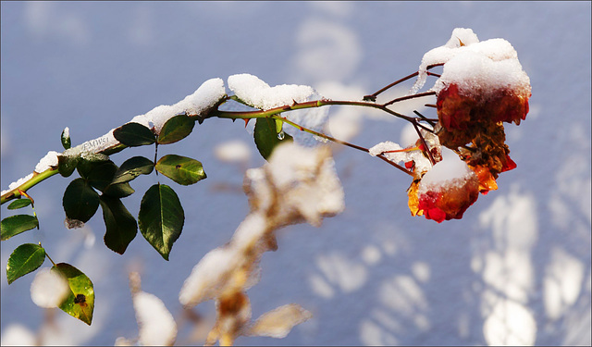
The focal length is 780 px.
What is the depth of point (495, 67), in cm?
38.7
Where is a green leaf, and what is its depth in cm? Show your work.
Pixel: (161, 217)
Endpoints: (159, 184), (165, 259)
Size in pixels = √((165 − 159)² + (259 − 184)²) = 75 px
True size ≈ 4.1 cm
Distance from the camera = focal length × true size ÷ size in pixels = 780 × 4.1 ÷ 75 = 42.6 cm
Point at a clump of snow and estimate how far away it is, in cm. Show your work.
Pixel: (474, 66)
Endpoints: (422, 60), (527, 75)
Size in pixels = √((527 − 422)² + (75 − 60)²) = 106 px
True size ≈ 5.3 cm
Distance from the camera = focal length × true size ÷ size in pixels = 780 × 5.3 ÷ 106 = 39.0 cm
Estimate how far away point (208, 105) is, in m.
0.44
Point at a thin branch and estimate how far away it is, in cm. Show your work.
Pixel: (340, 142)
Endpoints: (274, 116), (413, 175)
Size in pixels = √((413 − 274)² + (175 − 116)²) = 151 px
True size ≈ 8.2 cm
Distance from the camera = focal length × true size ÷ size in pixels = 780 × 8.2 ÷ 151 = 42.4 cm
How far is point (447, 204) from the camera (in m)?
0.41
